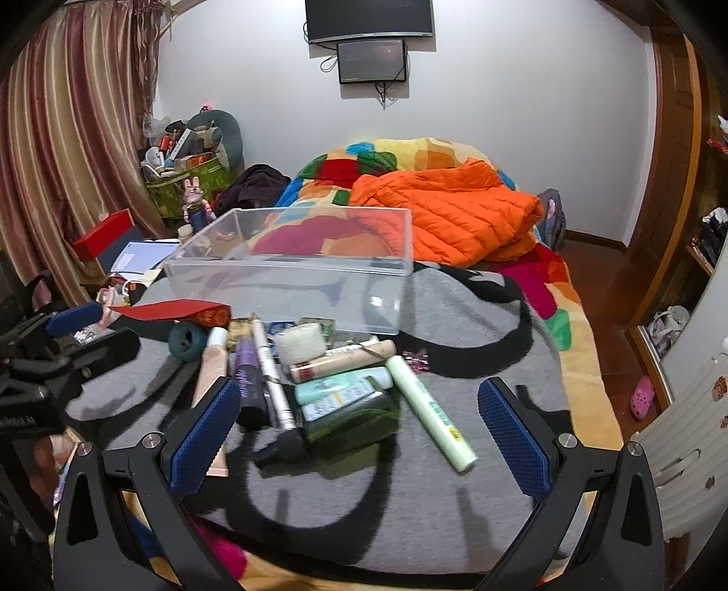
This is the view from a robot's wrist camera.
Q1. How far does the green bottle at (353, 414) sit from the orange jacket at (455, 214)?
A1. They're about 50.5 centimeters apart.

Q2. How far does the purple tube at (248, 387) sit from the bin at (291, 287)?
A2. They're about 10.0 centimeters apart.

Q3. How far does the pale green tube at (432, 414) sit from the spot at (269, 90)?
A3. They're about 202.9 centimeters apart.

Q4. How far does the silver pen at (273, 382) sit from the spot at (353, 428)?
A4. They're about 8.7 centimeters apart.

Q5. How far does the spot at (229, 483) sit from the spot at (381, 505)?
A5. They're about 10.0 centimeters apart.

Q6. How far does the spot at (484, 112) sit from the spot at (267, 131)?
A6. They're about 143.1 centimeters apart.

